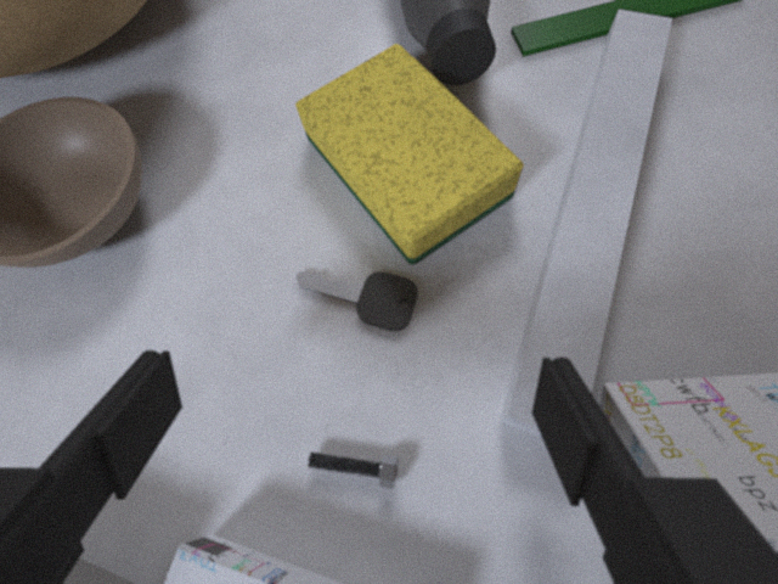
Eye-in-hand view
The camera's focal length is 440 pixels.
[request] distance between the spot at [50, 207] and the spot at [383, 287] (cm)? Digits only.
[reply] 17
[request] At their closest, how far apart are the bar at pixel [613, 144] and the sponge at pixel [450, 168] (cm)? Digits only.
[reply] 2
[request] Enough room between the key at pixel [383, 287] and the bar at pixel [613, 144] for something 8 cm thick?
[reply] no
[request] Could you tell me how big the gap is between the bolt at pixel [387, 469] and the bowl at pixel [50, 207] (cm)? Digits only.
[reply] 12
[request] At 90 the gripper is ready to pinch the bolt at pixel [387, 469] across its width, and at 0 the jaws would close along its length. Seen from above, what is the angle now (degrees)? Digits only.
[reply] 7
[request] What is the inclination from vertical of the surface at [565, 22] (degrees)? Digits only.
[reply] 90
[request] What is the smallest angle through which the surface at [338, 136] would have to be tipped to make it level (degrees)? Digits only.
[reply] 1
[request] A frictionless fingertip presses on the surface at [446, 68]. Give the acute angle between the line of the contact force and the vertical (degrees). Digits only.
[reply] 90
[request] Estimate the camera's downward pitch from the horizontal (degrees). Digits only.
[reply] 68
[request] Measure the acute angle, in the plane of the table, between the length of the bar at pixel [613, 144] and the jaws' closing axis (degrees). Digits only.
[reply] 70
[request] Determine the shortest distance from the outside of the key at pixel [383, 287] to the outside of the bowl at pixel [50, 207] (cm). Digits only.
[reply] 8
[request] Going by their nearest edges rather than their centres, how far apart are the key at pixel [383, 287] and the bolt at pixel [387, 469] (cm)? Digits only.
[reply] 5
